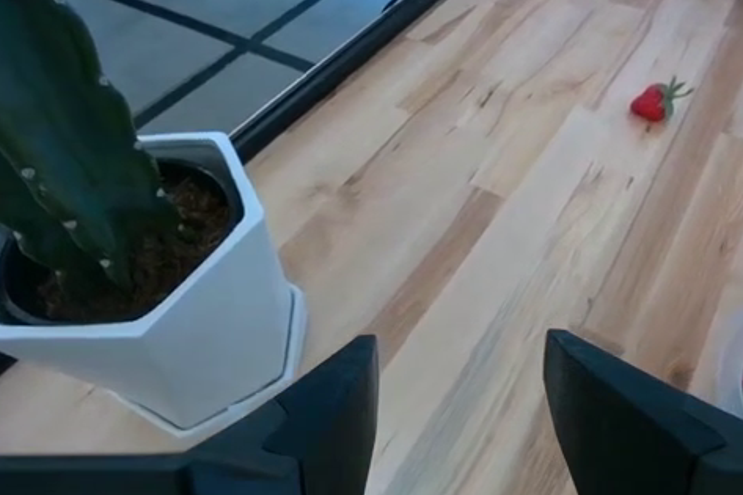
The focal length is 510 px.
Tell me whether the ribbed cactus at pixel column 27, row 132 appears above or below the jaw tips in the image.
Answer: In the image, the ribbed cactus at pixel column 27, row 132 is above the jaw tips.
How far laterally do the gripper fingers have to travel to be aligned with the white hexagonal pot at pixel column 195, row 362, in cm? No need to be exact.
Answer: 12 cm left, approximately.
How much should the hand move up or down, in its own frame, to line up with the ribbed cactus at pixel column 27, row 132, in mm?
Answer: The TCP, moving up or down in the tool frame to center on the ribbed cactus at pixel column 27, row 132, needs to go 39 mm up.
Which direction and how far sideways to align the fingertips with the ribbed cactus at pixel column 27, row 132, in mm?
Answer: Roughly 141 mm left for the ribbed cactus at pixel column 27, row 132.
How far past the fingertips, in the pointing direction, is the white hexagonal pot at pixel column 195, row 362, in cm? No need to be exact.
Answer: Around 12 cm forward.
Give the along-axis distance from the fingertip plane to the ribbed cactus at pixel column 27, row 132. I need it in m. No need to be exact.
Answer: It's 0.08 m.
